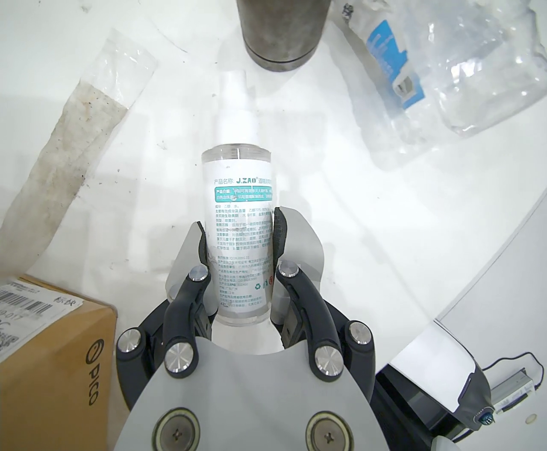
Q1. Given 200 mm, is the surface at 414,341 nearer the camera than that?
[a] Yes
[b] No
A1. b

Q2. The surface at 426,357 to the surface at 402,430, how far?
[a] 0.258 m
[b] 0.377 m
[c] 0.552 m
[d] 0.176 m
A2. d

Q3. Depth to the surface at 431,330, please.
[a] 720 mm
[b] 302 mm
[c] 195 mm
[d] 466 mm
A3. d

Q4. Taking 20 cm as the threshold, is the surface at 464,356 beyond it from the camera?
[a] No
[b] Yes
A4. b

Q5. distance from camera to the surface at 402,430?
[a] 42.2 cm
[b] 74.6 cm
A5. a

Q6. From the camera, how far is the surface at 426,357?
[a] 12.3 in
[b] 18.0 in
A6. b

